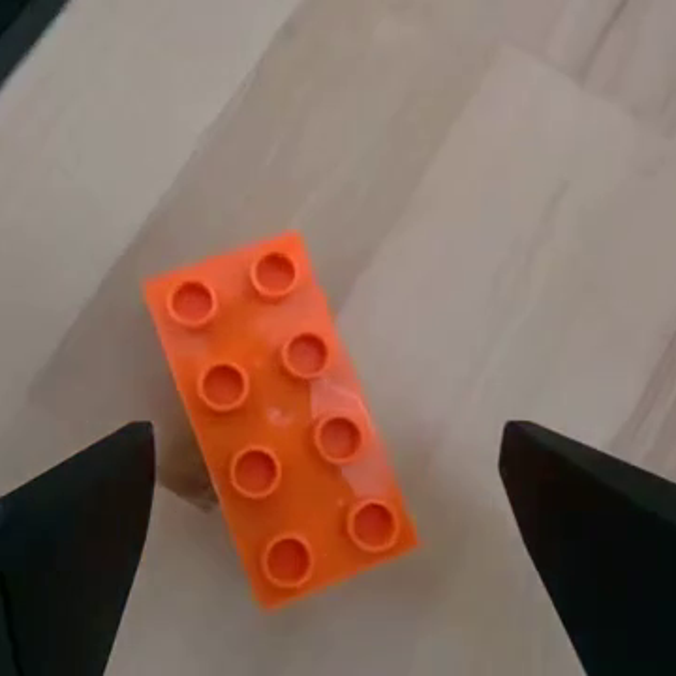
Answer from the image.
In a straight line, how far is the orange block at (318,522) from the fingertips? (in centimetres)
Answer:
Distance is 1.3 centimetres.
